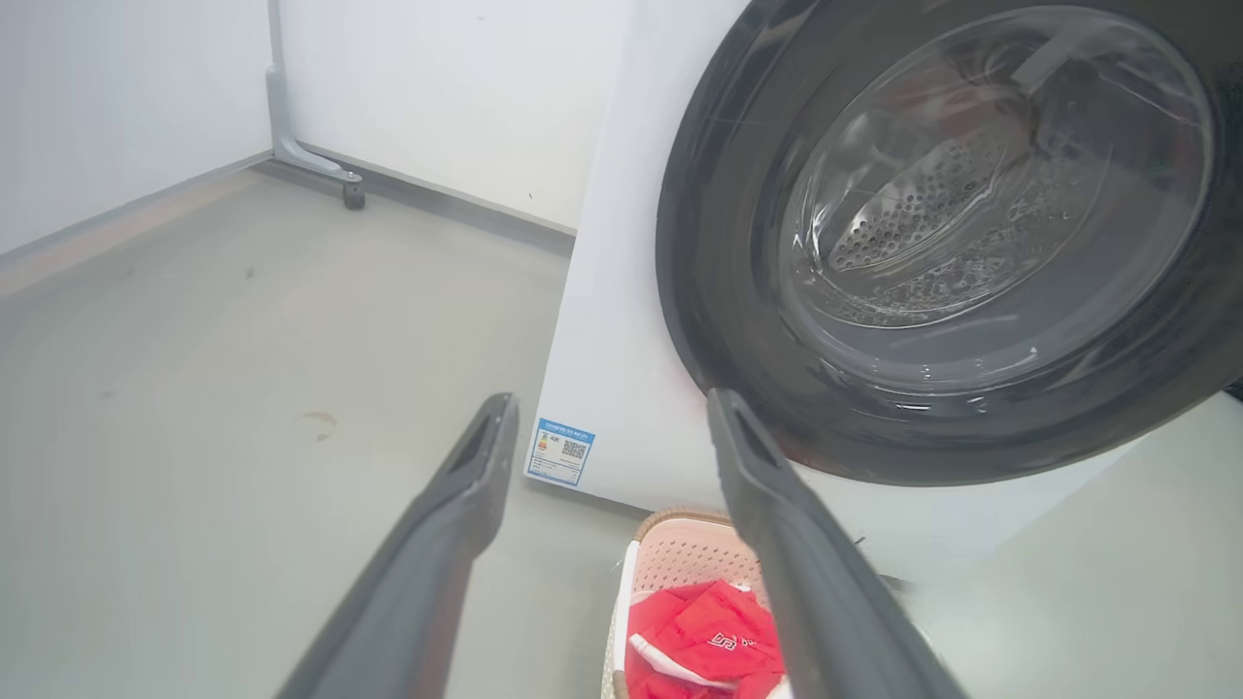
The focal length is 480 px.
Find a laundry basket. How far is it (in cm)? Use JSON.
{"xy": [688, 549], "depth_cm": 53.1}
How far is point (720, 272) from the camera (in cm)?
38.5
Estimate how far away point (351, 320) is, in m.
0.818
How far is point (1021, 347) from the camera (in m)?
0.400
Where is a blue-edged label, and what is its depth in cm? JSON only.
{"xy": [563, 443], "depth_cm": 58.4}
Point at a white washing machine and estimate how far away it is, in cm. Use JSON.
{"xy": [908, 244], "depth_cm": 39.8}
